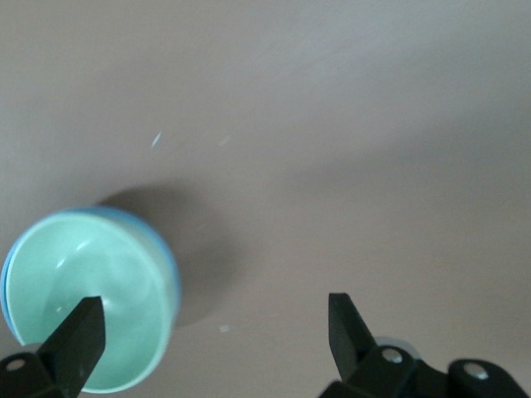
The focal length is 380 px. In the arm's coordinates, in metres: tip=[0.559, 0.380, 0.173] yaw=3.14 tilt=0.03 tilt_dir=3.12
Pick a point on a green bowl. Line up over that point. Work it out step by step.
Green bowl: at (99, 250)
Where the gripper would land: (221, 208)
Gap right in the picture ≈ -0.095 m
Gap up in the picture ≈ -0.022 m
Picture right, in the arm's axes = (cos(yaw), sin(yaw)) = (cos(3.14), sin(3.14)) = (-1.000, 0.002)
Picture up, in the arm's axes = (-sin(yaw), cos(yaw)) = (-0.002, -1.000)
Move = gap right × picture right + gap up × picture up = -0.095 × (-1.000, 0.002) + (-0.022) × (-0.002, -1.000) = (0.095, 0.022) m
New position = tip + move = (0.559, 0.380) + (0.095, 0.022) = (0.654, 0.402) m
Distance to move = √(0.095² + 0.022²) = 0.098 m
Lined up before moving (within 0.02 m)? 0.098 ≥ 0.02, so no
